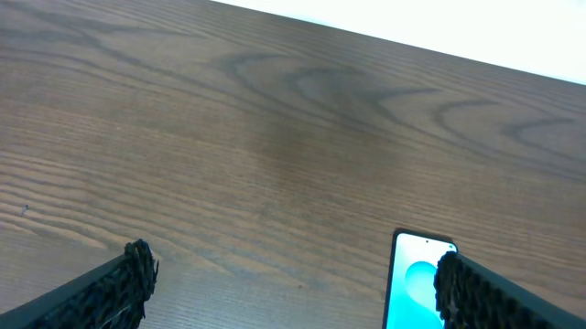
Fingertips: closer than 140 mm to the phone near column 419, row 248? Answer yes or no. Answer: no
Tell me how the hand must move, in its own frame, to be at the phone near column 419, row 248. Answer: 143 mm to the right, 164 mm down and 193 mm forward
